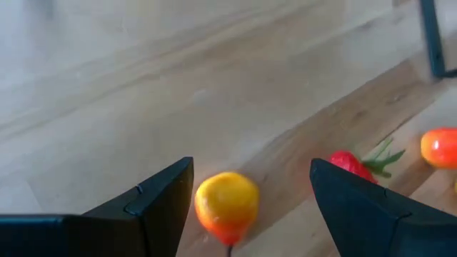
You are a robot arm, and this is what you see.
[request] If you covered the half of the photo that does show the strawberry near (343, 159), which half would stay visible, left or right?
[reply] left
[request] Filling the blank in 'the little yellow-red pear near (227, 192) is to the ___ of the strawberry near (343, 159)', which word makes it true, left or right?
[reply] left
